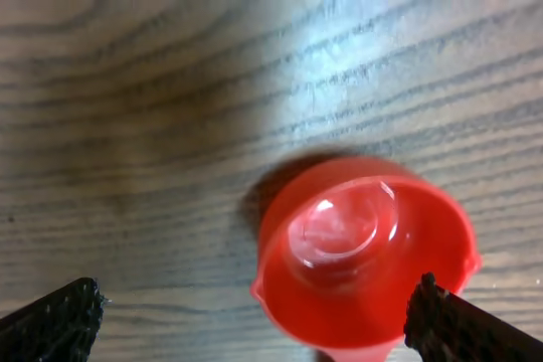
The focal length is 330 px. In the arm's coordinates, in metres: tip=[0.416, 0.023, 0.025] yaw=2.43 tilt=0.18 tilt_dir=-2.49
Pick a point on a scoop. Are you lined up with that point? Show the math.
Scoop: at (365, 252)
Spot straight below the gripper: (257, 294)
Offset right in the picture ≈ 0.041 m
Offset up in the picture ≈ 0.000 m
Picture right, in the arm's axes = (cos(yaw), sin(yaw)) = (cos(2.43), sin(2.43)) = (-0.757, 0.653)
Picture up, in the arm's axes = (-sin(yaw), cos(yaw)) = (-0.653, -0.757)
Move = offset right × picture right + offset up × picture up = 0.041 × (-0.757, 0.653) + 0.000 × (-0.653, -0.757) = (-0.031, 0.027) m
New position = tip + move = (0.416, 0.023) + (-0.031, 0.027) = (0.385, 0.050) m
Distance to move = √((-0.031)² + 0.027²) = 0.041 m
Lined up (within 0.02 m)? 0.041 ≥ 0.02, so no
